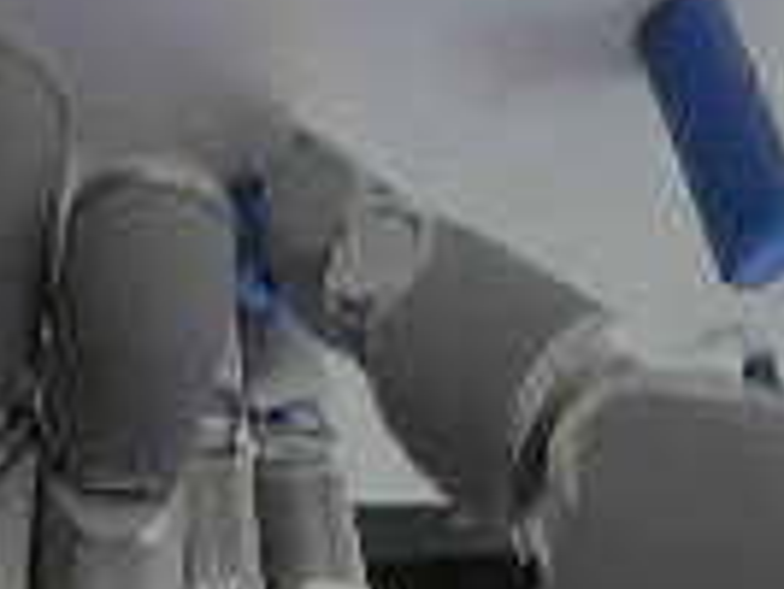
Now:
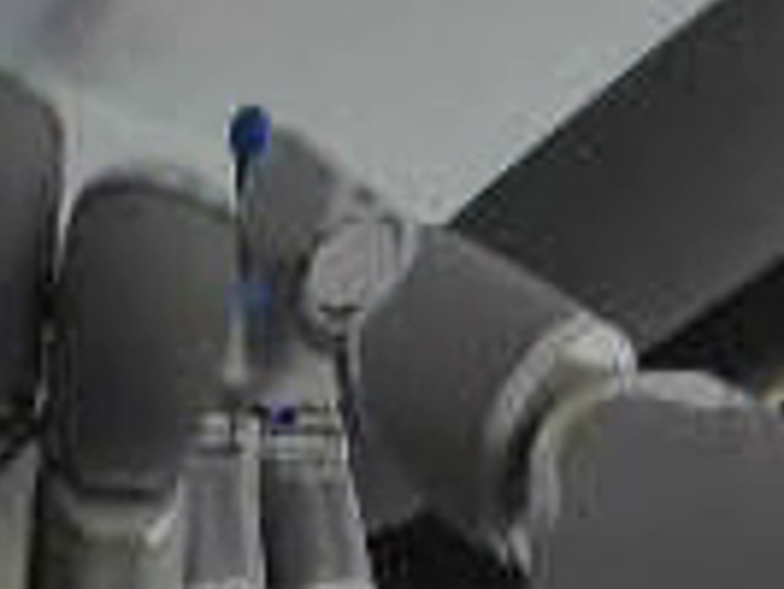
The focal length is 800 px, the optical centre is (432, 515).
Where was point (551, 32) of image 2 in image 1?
out of view
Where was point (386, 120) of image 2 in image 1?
out of view
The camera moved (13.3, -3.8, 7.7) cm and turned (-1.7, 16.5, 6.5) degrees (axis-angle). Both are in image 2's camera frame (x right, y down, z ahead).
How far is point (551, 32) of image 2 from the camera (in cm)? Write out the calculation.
In image 1: out of view, so can't triangulate
Depth ≈ 19.5 cm
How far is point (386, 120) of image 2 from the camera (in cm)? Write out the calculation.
In image 1: out of view, so can't triangulate
Depth ≈ 19.6 cm
